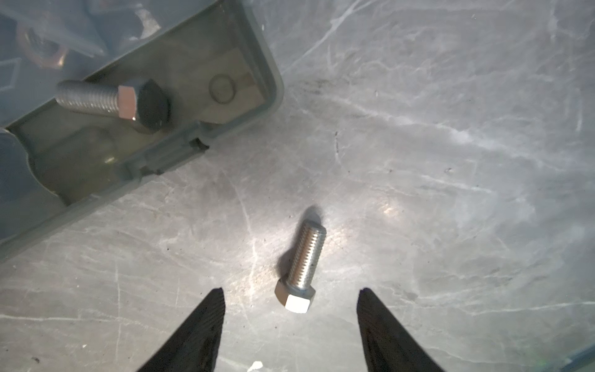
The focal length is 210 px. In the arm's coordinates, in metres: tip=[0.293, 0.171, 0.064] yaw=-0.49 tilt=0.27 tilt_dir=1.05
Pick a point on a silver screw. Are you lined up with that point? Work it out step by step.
Silver screw: pixel (294, 292)
Where the gripper would land: (287, 241)
Error right in the picture ≈ 0.004 m
Error up in the picture ≈ -0.022 m
Picture right, in the arm's axes = (cos(yaw), sin(yaw)) = (cos(-0.49), sin(-0.49)) = (0.882, -0.471)
Picture up, in the arm's axes = (-sin(yaw), cos(yaw)) = (0.471, 0.882)
Move = error right × picture right + error up × picture up = 0.004 × (0.882, -0.471) + (-0.022) × (0.471, 0.882) = (-0.007, -0.021) m
New position = tip + move = (0.293, 0.171) + (-0.007, -0.021) = (0.286, 0.150) m
Length of the move = √((-0.007)² + (-0.021)²) = 0.022 m
Lined up (within 0.02 m)? 0.022 ≥ 0.02, so no
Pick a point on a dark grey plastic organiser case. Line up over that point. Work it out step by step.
Dark grey plastic organiser case: pixel (75, 159)
Where the gripper would land: (287, 241)
Error right in the picture ≈ -0.130 m
Error up in the picture ≈ 0.054 m
Picture right, in the arm's axes = (cos(yaw), sin(yaw)) = (cos(-0.49), sin(-0.49)) = (0.882, -0.471)
Picture up, in the arm's axes = (-sin(yaw), cos(yaw)) = (0.471, 0.882)
Move = error right × picture right + error up × picture up = -0.130 × (0.882, -0.471) + 0.054 × (0.471, 0.882) = (-0.089, 0.109) m
New position = tip + move = (0.293, 0.171) + (-0.089, 0.109) = (0.204, 0.280) m
Length of the move = √((-0.089)² + 0.109²) = 0.141 m
Lined up already (within 0.02 m)? 0.141 ≥ 0.02, so no
